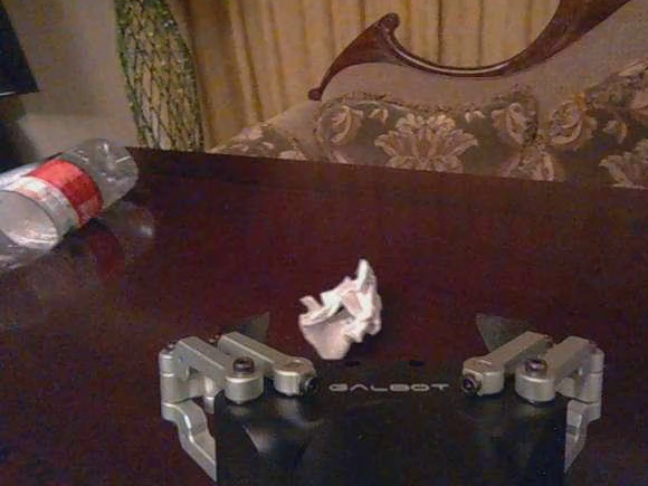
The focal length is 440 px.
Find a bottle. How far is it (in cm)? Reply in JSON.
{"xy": [58, 196], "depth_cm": 37.3}
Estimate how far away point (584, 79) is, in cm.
130.3
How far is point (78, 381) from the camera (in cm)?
24.2
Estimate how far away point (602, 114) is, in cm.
114.9
